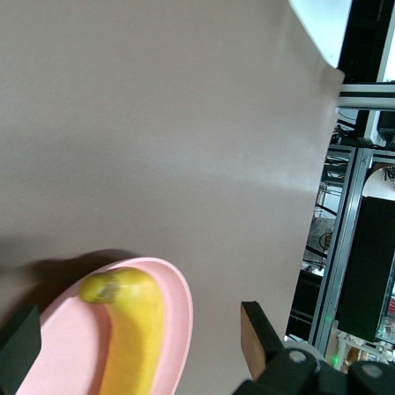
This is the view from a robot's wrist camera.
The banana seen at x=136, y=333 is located 8.2 centimetres from the end effector's fingertips.
